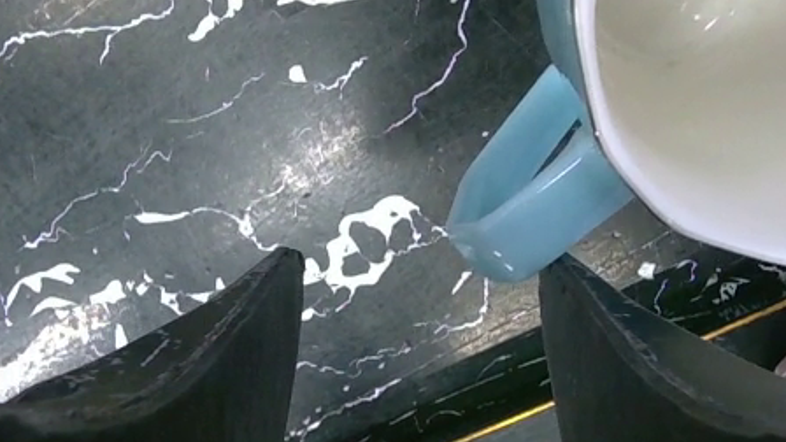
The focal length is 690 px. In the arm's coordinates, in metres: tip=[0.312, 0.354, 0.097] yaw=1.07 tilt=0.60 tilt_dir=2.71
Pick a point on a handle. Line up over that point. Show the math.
Handle: pixel (516, 216)
Where the gripper would land: (438, 169)
Offset right in the image ~ 0.020 m
Offset up in the image ~ 0.014 m, ignoring height (the point only appears below the landing spot because of the viewpoint)
Image right, in the arm's axes = (cos(yaw), sin(yaw)) = (cos(1.07), sin(1.07)) = (0.480, 0.877)
Image up, in the arm's axes = (-sin(yaw), cos(yaw)) = (-0.877, 0.480)
Move = offset right * image right + offset up * image up = 0.020 * (0.480, 0.877) + 0.014 * (-0.877, 0.480) = (-0.003, 0.024) m
Goal = tip + move = (0.312, 0.354) + (-0.003, 0.024) = (0.309, 0.378) m
Length of the move = sqrt((-0.003)**2 + 0.024**2) = 0.024 m
Already lined up (within 0.02 m)? 0.024 >= 0.02, so no
